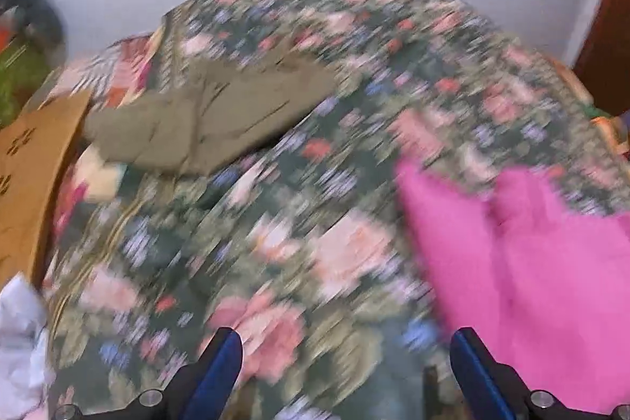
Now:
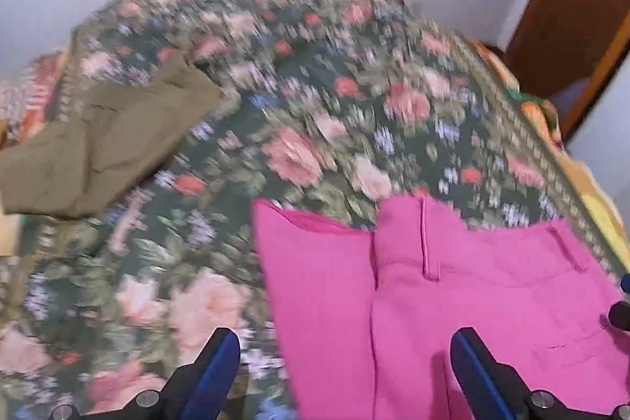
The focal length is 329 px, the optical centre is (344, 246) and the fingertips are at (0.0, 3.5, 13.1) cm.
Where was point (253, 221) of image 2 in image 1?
[394, 177]
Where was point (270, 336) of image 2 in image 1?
[415, 266]
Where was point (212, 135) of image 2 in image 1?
[334, 111]
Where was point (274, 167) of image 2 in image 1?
[396, 142]
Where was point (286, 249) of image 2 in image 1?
[423, 200]
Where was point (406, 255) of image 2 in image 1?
[522, 212]
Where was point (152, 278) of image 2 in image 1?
[290, 219]
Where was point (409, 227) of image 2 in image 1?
[522, 194]
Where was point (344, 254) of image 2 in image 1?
[469, 210]
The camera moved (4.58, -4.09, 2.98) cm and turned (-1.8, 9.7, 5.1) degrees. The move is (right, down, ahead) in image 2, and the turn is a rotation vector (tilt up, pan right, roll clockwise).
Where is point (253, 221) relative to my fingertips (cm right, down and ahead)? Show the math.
Match in image 1: (394, 177)
Lens distortion: small
With the camera's turn undone = (394, 177) rotated by (1.8, -9.7, -5.1) degrees = (331, 165)
Parallax in x = 331 - 253 = 78 px
Pixels from centre = 331 - 344 = -13 px
Depth = (focal length * move right - pixels from centre * move ahead) / parallax = (329 * 4.58 - (-13) * 2.98) / 78 = (1506.82 - (-38.74)) / 78 = 1545.56 / 78 = 19.8 cm
Right of the camera ≈ -5.7 cm
Down from the camera ≈ -1.6 cm
Offset = (right, down, depth) - fingertips = (-5.7, -1.6, 19.8) - (0.0, 3.5, 13.1) = (-5.7, -5.1, 6.7) cm
Between the fingers? no
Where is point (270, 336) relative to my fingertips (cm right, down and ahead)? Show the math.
Match in image 1: (415, 266)
Lens distortion: small
With the camera's turn undone = (415, 266) rotated by (1.8, -9.7, -5.1) degrees = (359, 252)
Parallax in x = 359 - 270 = 89 px
Pixels from centre = 359 - 344 = 15 px
Depth = (focal length * move right - pixels from centre * move ahead) / parallax = (329 * 4.58 - 15 * 2.98) / 89 = (1506.82 - 44.7) / 89 = 1462.12 / 89 = 16.4 cm
Right of the camera ≈ -3.9 cm
Down from the camera ≈ 4.7 cm
Offset = (right, down, depth) - fingertips = (-3.9, 4.7, 16.4) - (0.0, 3.5, 13.1) = (-3.9, 1.2, 3.3) cm
Between the fingers? no
